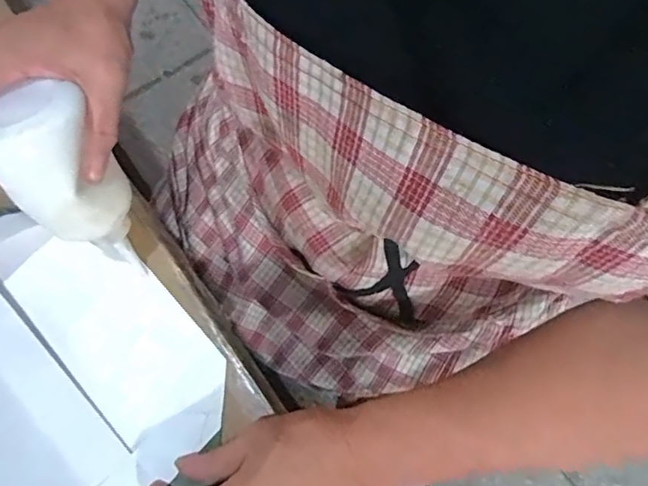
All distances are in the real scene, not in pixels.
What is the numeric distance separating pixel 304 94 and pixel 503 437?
21.3 cm

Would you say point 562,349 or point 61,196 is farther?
point 562,349

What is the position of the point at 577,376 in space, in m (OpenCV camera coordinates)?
(0.137, 0.069, 0.279)

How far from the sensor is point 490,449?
282 millimetres

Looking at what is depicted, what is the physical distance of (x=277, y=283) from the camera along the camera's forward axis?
0.493 meters

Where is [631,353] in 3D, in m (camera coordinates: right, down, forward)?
(0.165, 0.057, 0.274)

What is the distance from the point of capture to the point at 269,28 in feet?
0.602

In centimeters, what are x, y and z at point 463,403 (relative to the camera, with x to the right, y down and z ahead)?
(8.0, 8.9, 29.5)

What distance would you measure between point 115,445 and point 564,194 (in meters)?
0.335

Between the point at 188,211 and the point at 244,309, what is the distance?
0.130 meters

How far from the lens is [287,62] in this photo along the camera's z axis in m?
0.190

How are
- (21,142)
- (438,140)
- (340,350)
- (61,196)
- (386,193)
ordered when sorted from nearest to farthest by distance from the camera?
(438,140)
(386,193)
(21,142)
(61,196)
(340,350)

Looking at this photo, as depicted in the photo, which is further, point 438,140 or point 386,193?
point 386,193

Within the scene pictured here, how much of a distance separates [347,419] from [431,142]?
21.8 cm

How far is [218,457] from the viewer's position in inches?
13.71

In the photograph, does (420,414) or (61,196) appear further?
(420,414)

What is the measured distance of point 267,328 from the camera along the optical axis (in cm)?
56.8

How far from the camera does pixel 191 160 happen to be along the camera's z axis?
0.481 metres

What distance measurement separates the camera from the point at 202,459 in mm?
353

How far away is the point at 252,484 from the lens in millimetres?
311

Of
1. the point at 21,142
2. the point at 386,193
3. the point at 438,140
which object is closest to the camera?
the point at 438,140

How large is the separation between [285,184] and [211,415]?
0.564ft

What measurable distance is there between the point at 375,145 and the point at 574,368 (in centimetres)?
18.1
